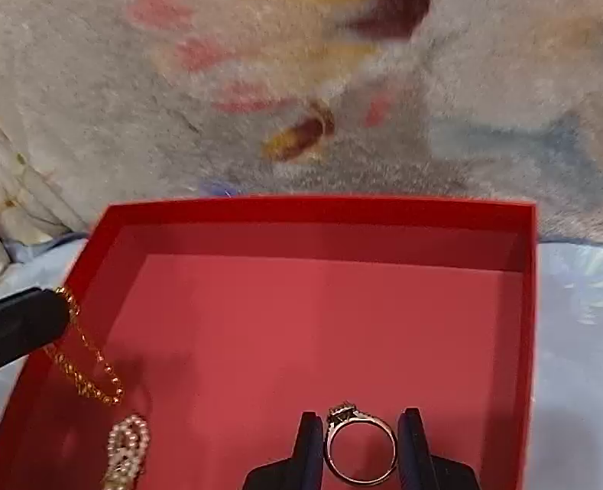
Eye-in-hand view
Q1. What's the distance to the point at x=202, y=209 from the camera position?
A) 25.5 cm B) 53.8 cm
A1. A) 25.5 cm

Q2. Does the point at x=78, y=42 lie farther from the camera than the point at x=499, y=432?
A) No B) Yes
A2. B) Yes

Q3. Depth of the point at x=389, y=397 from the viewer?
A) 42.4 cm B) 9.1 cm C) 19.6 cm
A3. C) 19.6 cm

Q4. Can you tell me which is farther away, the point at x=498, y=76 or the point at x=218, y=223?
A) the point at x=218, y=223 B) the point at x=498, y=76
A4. A) the point at x=218, y=223

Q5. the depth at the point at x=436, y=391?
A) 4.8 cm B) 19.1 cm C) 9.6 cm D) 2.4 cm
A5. B) 19.1 cm

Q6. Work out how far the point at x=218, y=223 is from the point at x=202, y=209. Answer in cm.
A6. 1.2 cm.

